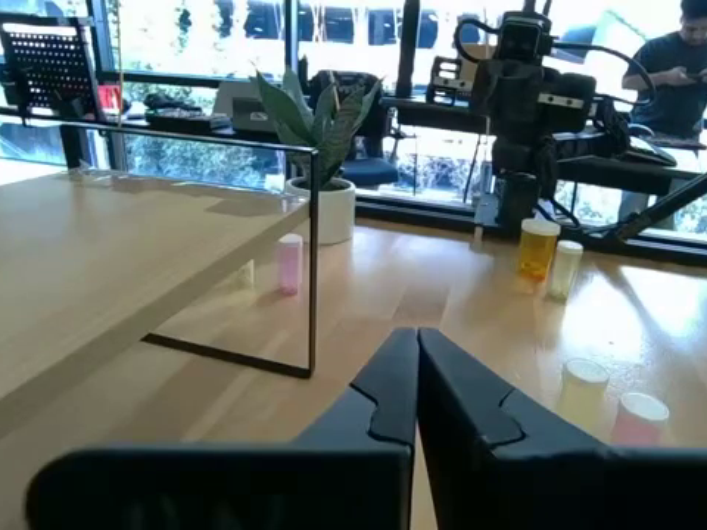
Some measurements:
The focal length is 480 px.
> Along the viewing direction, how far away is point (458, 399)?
Approximately 6.9 centimeters.
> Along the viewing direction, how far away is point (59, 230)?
Approximately 25.0 centimeters.
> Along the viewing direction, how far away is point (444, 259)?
Approximately 63.8 centimeters.
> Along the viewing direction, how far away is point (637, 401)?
Approximately 27.3 centimeters.
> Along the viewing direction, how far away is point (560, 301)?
Approximately 53.7 centimeters.
